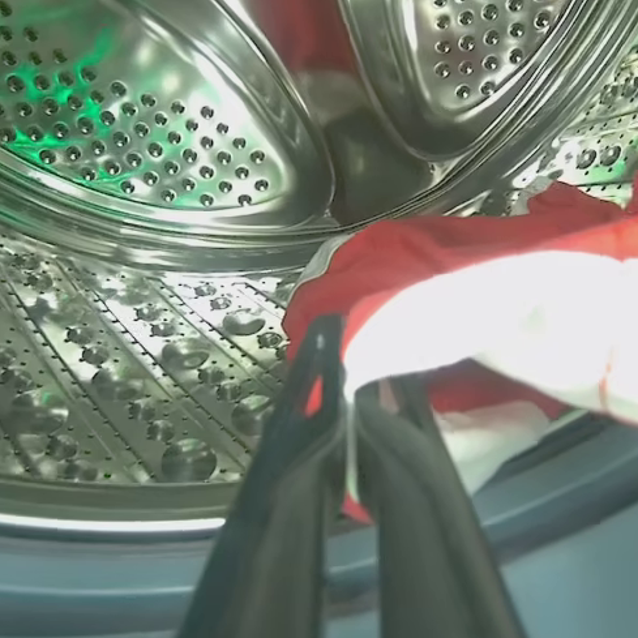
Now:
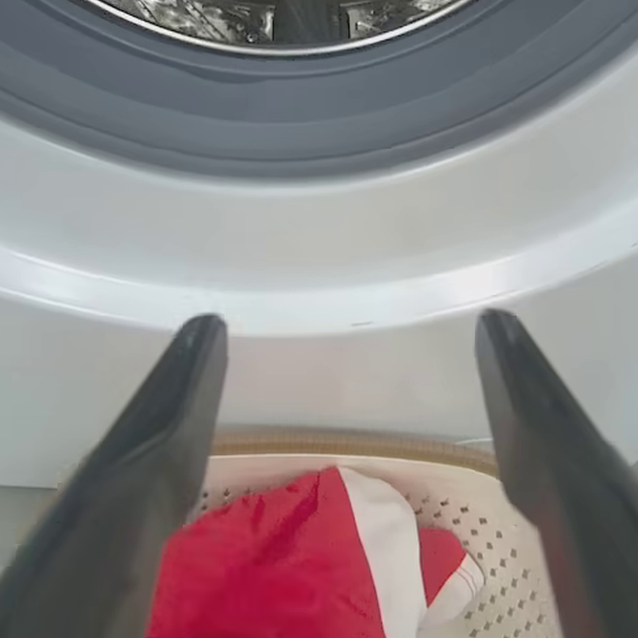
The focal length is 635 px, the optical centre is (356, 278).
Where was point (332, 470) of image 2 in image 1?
out of view
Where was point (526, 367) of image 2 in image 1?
on the gripper
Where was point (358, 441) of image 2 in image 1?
out of view
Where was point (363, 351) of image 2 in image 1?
out of view
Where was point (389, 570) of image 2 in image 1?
out of view
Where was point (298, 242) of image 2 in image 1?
out of view
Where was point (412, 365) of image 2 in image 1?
out of view
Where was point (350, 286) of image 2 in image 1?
out of view
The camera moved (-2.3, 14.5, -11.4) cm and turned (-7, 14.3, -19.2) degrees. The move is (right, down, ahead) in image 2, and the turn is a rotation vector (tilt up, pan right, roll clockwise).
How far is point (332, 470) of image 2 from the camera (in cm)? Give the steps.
Match in image 1: out of view, so can't triangulate
Depth by eye ≈ 37.5 cm
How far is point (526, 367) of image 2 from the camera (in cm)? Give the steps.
Match in image 1: it moves with the camera, so can't triangulate
Depth by eye ≈ 8.8 cm
